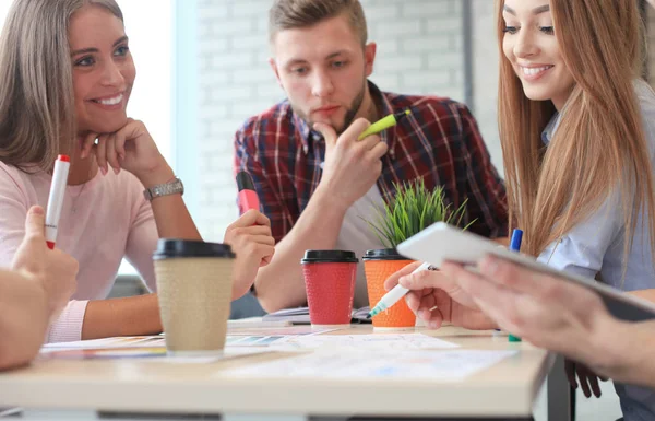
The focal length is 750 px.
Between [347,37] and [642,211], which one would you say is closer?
[642,211]

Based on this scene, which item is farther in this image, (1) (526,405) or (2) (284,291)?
(2) (284,291)

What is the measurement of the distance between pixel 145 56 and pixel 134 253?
2678 millimetres

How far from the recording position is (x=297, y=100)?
2.05 m

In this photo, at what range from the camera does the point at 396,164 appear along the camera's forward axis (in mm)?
2121

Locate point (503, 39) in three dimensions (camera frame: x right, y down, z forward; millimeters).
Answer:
(360, -348, 1533)

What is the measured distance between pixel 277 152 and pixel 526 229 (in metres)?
0.95

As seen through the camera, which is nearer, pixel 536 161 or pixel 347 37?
pixel 536 161

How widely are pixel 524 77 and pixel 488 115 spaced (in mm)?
2535

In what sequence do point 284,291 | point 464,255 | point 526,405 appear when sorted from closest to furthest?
point 526,405, point 464,255, point 284,291

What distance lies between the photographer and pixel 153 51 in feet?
14.2

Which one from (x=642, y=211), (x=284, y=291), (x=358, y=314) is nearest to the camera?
(x=642, y=211)

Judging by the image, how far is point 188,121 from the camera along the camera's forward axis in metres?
4.38

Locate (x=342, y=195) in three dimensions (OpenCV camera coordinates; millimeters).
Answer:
(36, -38, 1851)

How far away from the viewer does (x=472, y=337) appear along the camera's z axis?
99 centimetres

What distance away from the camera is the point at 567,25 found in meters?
1.32

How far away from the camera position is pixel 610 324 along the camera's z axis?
2.28 feet

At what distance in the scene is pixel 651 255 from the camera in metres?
1.21

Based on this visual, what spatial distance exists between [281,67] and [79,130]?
1.96 ft

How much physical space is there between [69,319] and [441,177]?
4.02 ft

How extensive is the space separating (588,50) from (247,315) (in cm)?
120

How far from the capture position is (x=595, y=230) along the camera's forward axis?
1178 millimetres

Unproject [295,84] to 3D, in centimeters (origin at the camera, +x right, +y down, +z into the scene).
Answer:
(-9, -34, 203)
